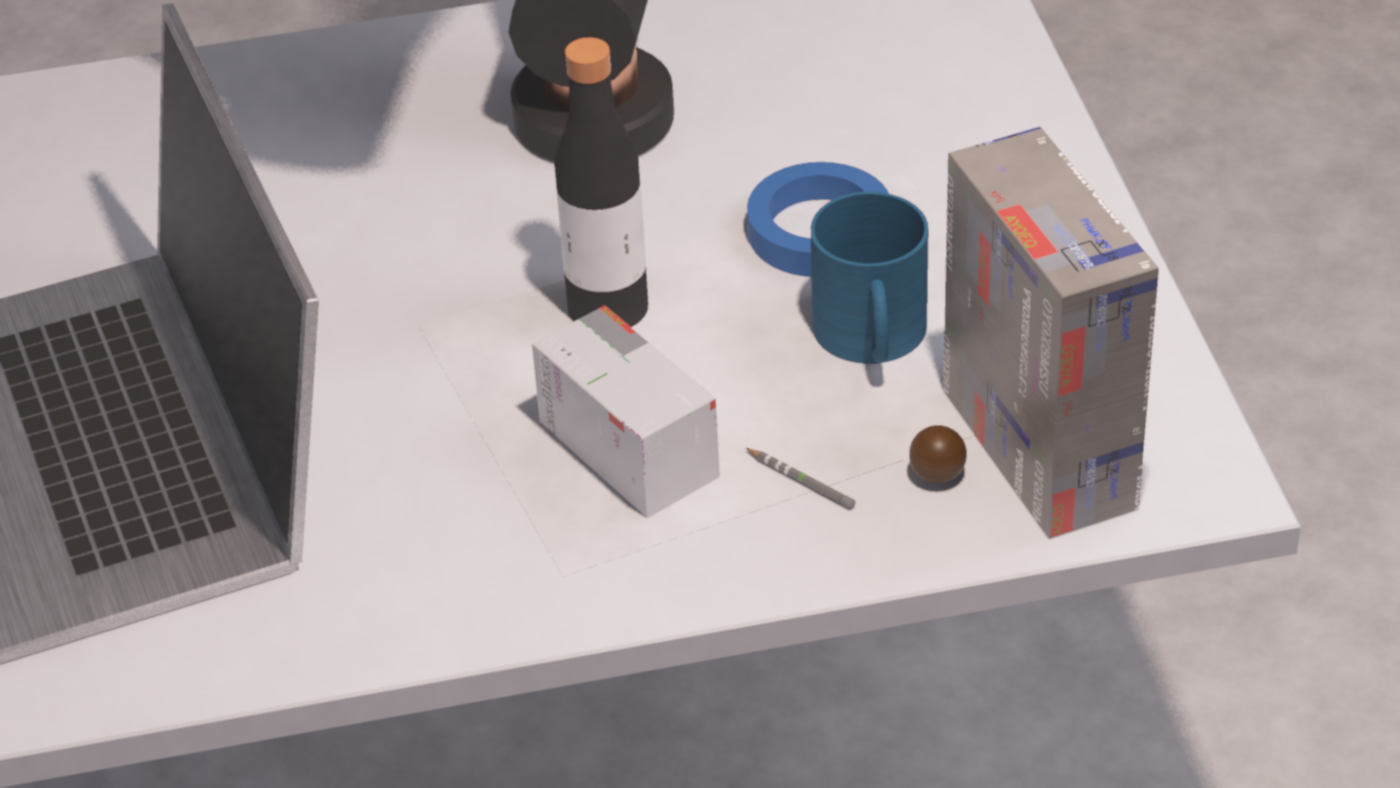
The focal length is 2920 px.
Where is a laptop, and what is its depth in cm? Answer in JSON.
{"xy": [159, 399], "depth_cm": 207.8}
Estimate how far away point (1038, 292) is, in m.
1.847
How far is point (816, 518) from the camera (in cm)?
198.1
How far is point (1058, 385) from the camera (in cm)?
186.3
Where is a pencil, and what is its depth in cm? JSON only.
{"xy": [803, 478], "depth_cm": 200.1}
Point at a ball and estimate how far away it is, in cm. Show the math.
Position in the image: (937, 454)
Edges: (909, 454), (966, 454)
Size in the image = 966 - 909 = 57 px
True size ≈ 3.9 cm
Depth = focal length · true size / size in the image = 2920 · 3.9 / 57 = 199.8 cm
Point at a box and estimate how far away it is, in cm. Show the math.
Position in the image: (626, 410)
Edges: (546, 336), (708, 482)
Size in the image = √((708 - 546)² + (482 - 336)²) = 218 px
True size ≈ 15.1 cm
Depth = focal length · true size / size in the image = 2920 · 15.1 / 218 = 202.3 cm
